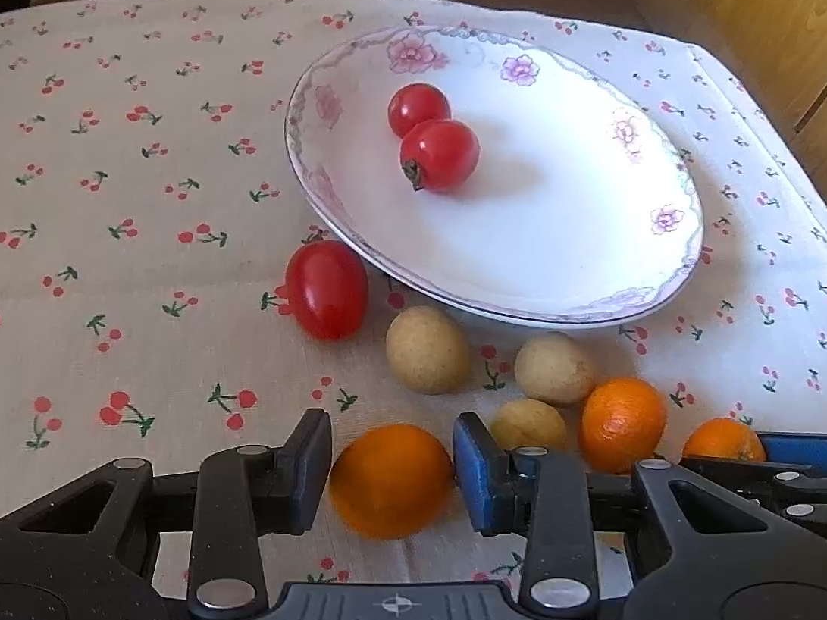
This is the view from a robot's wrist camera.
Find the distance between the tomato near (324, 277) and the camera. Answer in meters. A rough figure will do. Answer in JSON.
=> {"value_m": 0.19}
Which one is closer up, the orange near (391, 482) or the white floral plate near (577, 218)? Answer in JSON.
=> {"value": "orange"}
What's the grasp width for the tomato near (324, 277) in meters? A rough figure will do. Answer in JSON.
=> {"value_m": 0.03}
